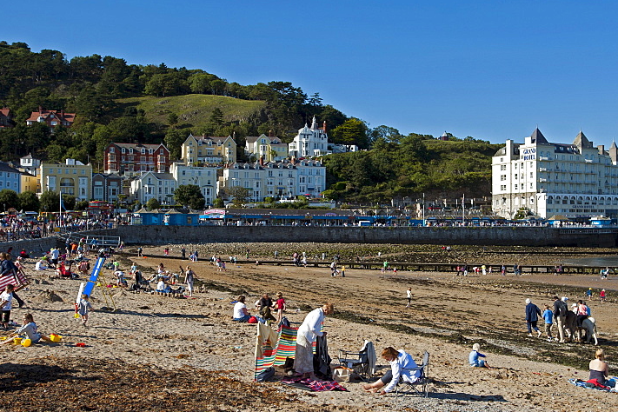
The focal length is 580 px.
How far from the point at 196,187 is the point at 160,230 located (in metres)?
22.4

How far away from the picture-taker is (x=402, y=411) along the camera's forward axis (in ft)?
24.0

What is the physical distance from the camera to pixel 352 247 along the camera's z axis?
170 feet

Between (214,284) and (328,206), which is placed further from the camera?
(328,206)

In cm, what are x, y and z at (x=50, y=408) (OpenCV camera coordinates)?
(-295, 234, 689)

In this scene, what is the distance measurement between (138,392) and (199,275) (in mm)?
21134

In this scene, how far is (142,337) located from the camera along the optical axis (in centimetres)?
1126

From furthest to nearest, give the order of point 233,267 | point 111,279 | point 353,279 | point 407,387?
point 233,267 > point 353,279 > point 111,279 > point 407,387

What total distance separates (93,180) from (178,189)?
48.9 ft

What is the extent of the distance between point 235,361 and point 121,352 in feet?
6.32

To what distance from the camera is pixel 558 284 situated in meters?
29.1

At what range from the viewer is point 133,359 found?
942 centimetres

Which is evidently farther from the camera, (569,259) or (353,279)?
(569,259)

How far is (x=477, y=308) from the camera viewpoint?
19.7 metres

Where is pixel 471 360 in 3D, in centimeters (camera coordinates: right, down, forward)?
(284, 270, 989)

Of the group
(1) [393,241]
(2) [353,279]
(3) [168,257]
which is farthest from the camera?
(1) [393,241]

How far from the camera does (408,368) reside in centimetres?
836

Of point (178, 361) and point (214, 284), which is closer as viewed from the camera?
point (178, 361)

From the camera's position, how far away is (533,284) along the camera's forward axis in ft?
93.7

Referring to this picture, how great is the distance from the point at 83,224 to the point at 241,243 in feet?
44.3

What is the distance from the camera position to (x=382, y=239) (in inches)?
2251

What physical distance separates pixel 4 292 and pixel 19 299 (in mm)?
1672

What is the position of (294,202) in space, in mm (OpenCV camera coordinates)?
(-1910, -490, 78245)
